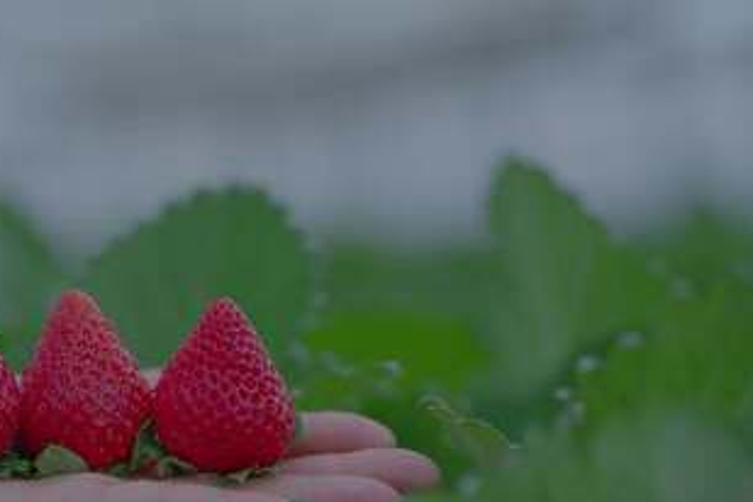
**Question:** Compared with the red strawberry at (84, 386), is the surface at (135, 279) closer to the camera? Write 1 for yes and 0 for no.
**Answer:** 0

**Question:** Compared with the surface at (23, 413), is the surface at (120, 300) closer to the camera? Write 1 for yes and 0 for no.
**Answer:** 0

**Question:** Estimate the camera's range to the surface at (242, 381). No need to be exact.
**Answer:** about 0.67 meters

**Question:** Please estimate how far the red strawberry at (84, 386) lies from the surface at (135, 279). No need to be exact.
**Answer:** about 0.14 meters

